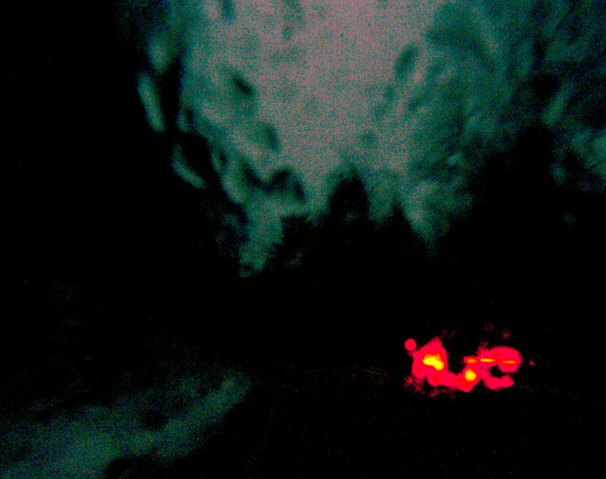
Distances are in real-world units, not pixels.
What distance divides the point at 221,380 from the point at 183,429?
38.5 feet

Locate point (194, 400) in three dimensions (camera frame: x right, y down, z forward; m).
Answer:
(-3.11, 4.53, 13.09)

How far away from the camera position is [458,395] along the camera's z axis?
24.6 ft

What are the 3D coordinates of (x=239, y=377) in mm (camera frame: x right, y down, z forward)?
(-3797, 8041, 27212)

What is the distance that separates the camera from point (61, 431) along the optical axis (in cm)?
643

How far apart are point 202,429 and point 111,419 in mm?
2228

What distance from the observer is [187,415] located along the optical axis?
10.9 meters

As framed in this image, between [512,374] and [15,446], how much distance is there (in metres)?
7.19

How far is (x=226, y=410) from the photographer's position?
12157 millimetres

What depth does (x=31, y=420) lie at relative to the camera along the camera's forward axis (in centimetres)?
628

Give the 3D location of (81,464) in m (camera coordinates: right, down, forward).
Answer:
(-2.86, 2.86, 5.84)

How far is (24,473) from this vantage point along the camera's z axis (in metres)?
5.10

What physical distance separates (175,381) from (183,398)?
1.41m

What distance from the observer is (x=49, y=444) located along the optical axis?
5.88 meters

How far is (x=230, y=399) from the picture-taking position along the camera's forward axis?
608 inches

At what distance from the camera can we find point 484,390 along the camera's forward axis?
7468 millimetres
